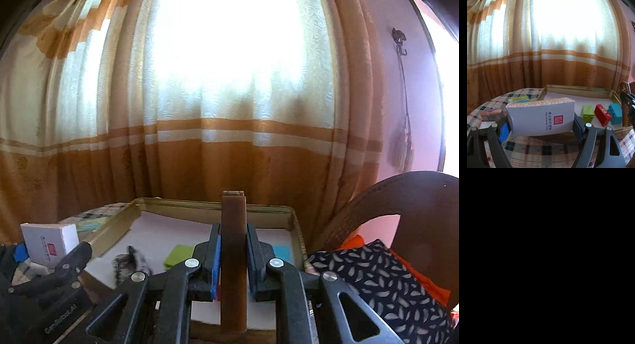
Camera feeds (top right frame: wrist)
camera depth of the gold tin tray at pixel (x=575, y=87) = 29.5 cm
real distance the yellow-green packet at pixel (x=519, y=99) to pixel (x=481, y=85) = 105.4 cm
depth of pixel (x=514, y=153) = 10.4 cm
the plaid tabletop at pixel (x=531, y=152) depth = 11.4 cm
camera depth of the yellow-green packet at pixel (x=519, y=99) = 25.9 cm
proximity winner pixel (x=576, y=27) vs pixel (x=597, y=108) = pixel (x=597, y=108)
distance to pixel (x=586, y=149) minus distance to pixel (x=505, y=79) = -64.2 cm
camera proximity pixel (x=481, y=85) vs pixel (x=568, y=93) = pixel (x=568, y=93)
